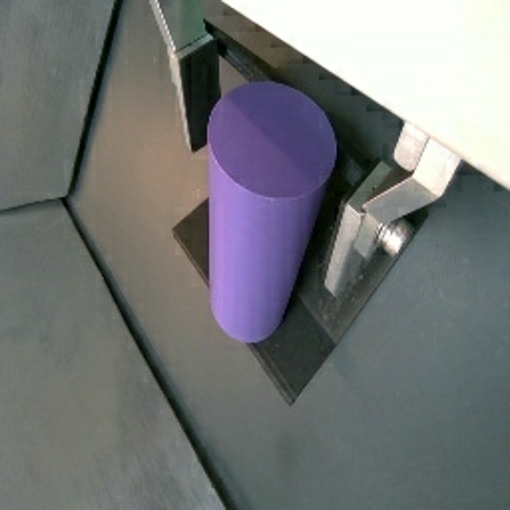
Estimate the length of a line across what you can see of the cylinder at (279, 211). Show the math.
Actual size ≈ 4.5 cm
Edges: (209, 212), (318, 211)
Apparent size = √((318 − 209)² + (212 − 211)²) = 109 px
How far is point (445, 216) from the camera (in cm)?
16.2
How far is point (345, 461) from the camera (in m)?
0.204
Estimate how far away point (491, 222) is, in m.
0.152
